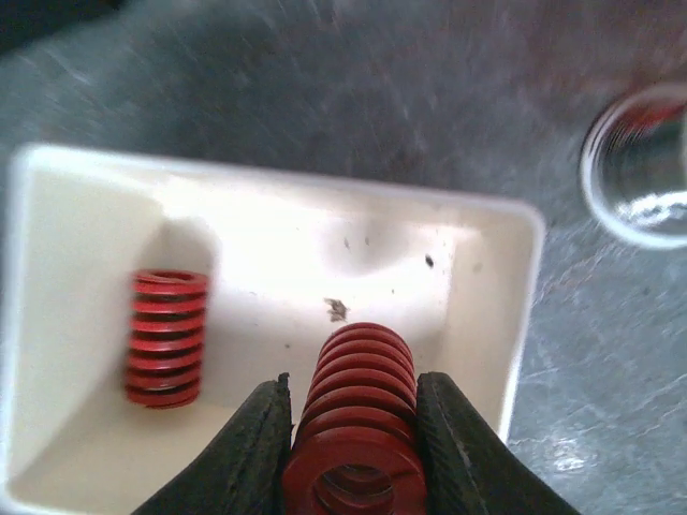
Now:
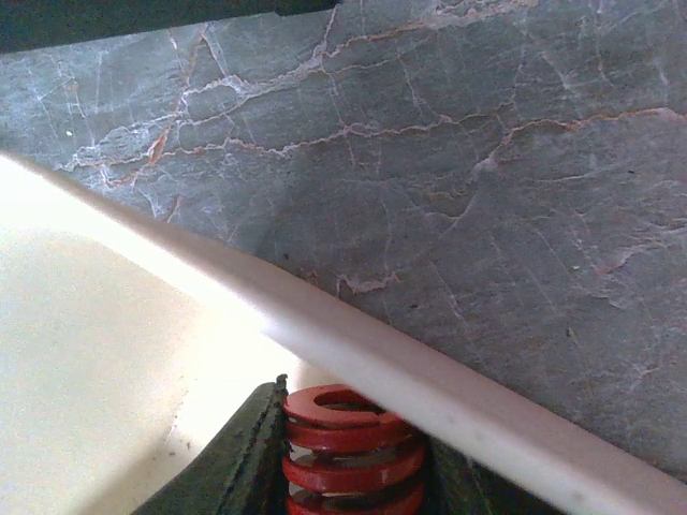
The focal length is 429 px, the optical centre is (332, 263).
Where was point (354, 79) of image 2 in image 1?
[152, 54]
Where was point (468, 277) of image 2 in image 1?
[252, 145]
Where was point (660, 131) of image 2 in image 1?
[322, 34]
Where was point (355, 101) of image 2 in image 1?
[158, 67]
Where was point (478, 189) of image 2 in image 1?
[241, 96]
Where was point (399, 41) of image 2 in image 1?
[170, 23]
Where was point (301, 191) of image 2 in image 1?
[145, 131]
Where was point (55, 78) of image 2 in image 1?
out of view
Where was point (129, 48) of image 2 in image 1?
out of view
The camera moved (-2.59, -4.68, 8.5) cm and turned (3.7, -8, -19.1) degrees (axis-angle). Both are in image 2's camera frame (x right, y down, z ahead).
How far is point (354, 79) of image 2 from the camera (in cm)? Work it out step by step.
Match in image 1: (152, 54)
Lens distortion: small
With the camera's turn undone = (152, 54) rotated by (-3.7, 8, 19.1) degrees = (290, 59)
Disparity in x = 290 - 354 = -64 px
Pixels from centre = 290 - 332 = -42 px
Depth = (focal length * move right - pixels from centre * move ahead) / disparity = (429 * (-2.59) - (-42) * 8.5) / (-64) = (-1111.11 - (-357)) / (-64) = -754.11 / (-64) = 11.8 cm
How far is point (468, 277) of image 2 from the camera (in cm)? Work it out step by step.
Match in image 1: (252, 145)
Lens distortion: small
With the camera's turn undone = (252, 145) rotated by (-3.7, 8, 19.1) degrees = (350, 166)
Disparity in x = 350 - 468 = -118 px
Pixels from centre = 350 - 332 = 18 px
Depth = (focal length * move right - pixels from centre * move ahead) / disparity = (429 * (-2.59) - 18 * 8.5) / (-118) = (-1111.11 - 153) / (-118) = -1264.11 / (-118) = 10.7 cm
